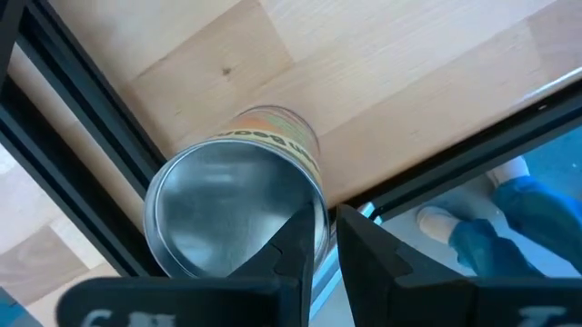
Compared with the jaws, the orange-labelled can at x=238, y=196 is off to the left.
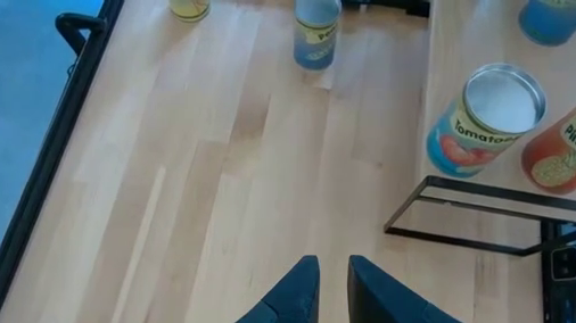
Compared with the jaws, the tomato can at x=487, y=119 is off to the right.
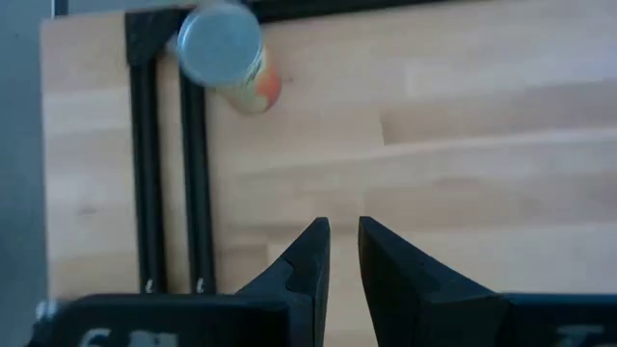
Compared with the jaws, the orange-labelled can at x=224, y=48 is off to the left.
